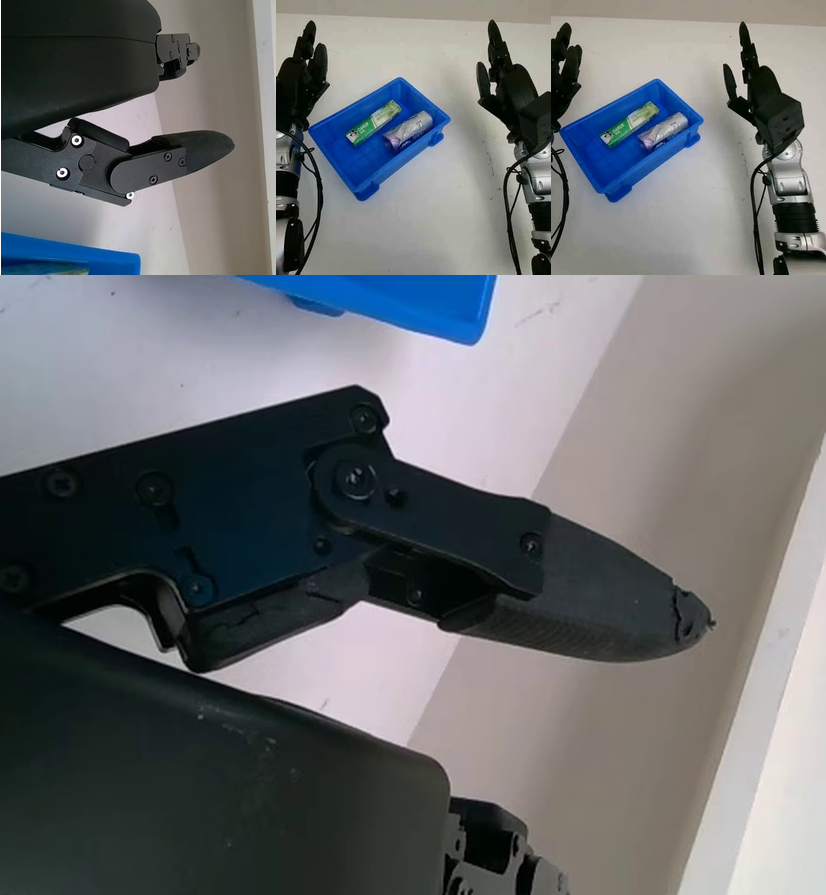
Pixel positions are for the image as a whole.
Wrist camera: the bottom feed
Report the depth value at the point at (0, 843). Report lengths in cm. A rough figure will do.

5

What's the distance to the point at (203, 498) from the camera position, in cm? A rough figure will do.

8

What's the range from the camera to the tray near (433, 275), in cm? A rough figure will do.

27

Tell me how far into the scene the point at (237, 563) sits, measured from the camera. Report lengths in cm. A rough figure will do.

8

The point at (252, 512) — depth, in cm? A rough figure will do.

8

